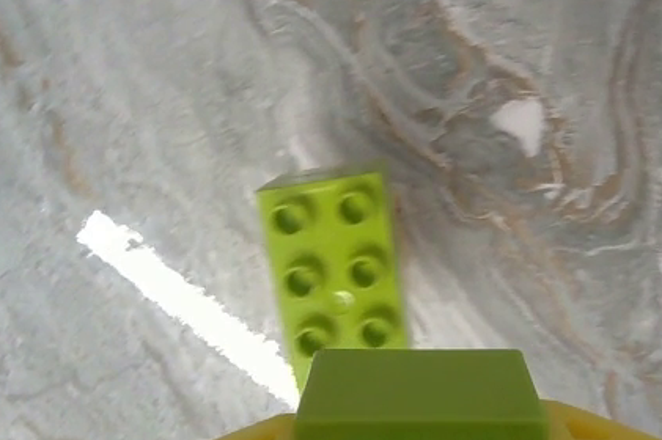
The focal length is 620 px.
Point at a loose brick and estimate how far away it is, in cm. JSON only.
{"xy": [332, 261], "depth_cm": 15.3}
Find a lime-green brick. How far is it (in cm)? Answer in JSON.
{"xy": [415, 403], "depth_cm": 7.9}
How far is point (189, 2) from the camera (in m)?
0.217
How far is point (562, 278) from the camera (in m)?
0.236
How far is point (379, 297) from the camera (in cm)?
15.5
